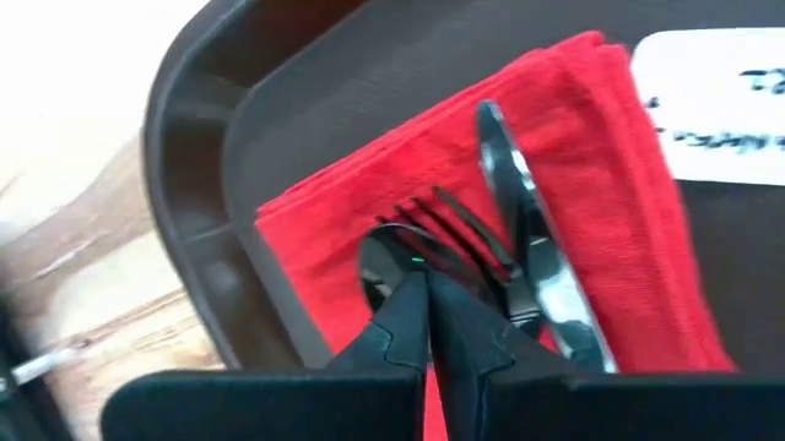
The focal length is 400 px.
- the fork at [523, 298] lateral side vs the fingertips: Right
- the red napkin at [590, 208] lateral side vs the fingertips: Right
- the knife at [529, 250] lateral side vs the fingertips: Right
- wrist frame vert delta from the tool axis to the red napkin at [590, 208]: 2 cm up
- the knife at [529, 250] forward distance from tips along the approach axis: 1 cm
